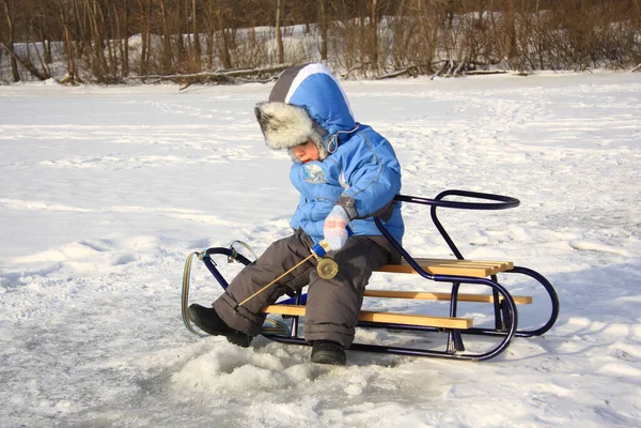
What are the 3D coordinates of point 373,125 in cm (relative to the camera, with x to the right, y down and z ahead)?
(87, -145, 1282)

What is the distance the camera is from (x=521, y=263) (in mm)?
4742

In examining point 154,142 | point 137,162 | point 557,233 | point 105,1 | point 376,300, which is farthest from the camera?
point 105,1

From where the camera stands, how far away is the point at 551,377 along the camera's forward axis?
2.92 meters

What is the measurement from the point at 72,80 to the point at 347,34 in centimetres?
1131

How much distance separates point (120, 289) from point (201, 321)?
4.02 ft

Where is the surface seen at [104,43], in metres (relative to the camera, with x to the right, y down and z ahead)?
(-9.37, -7.38, 33.69)

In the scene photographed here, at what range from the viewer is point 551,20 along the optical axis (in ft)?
83.8

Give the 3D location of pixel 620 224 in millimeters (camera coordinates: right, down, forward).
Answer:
(2219, 75, 5762)

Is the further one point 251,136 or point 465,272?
point 251,136

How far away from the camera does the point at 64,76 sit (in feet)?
106

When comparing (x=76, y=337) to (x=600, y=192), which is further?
(x=600, y=192)

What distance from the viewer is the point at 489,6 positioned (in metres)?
26.2

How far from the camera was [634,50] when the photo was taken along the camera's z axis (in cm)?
2402

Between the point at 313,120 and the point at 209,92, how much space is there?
69.6 feet

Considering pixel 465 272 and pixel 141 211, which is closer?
pixel 465 272

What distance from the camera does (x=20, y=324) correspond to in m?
3.77

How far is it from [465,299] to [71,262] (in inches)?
101

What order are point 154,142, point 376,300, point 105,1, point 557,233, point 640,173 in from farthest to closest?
1. point 105,1
2. point 154,142
3. point 640,173
4. point 557,233
5. point 376,300

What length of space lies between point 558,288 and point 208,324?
80.1 inches

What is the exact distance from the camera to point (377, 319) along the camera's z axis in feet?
10.4

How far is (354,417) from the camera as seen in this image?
2605mm

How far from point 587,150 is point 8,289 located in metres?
7.12
